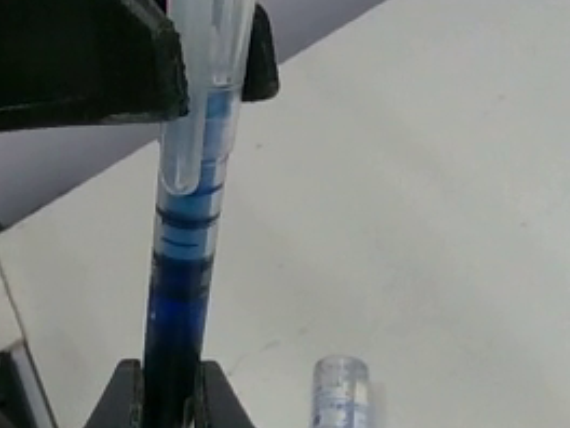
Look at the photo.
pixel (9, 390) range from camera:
22.3 in.
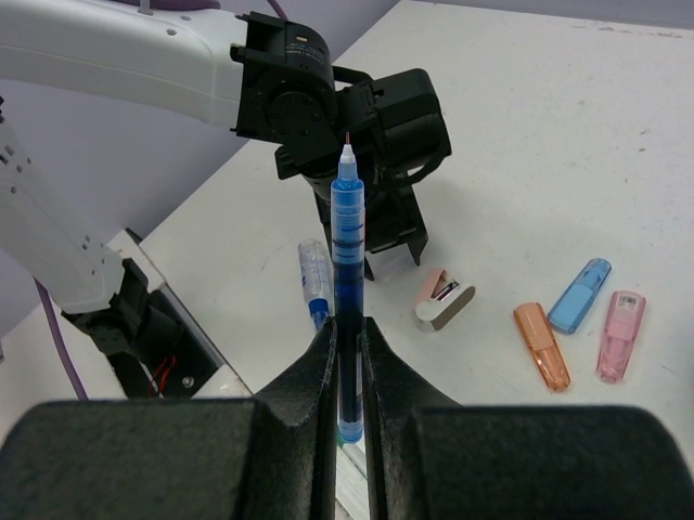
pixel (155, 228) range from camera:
31.1 in.
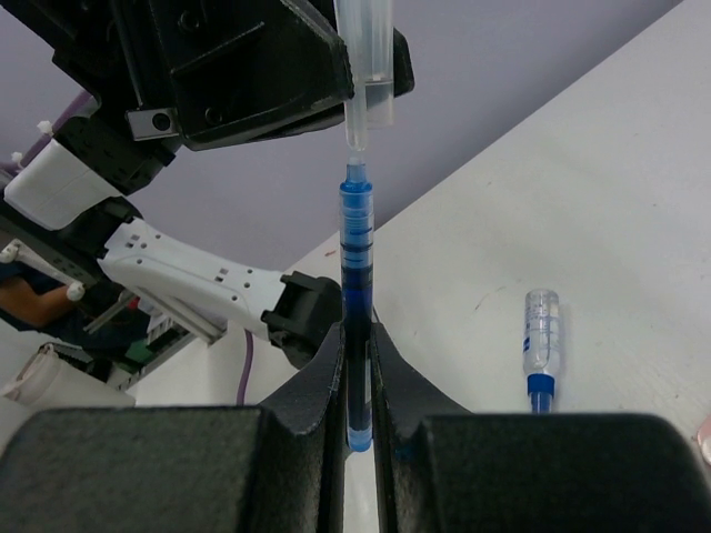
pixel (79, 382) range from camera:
29.4 in.
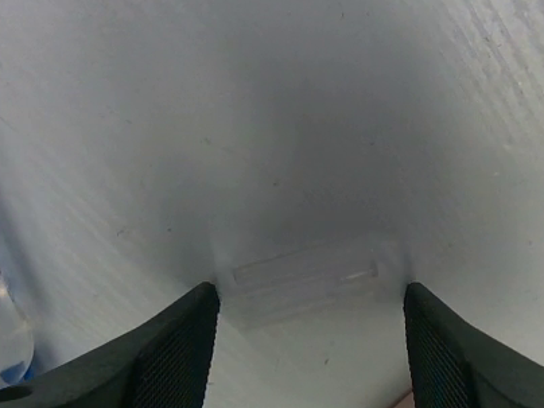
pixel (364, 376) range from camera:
6.4 in.
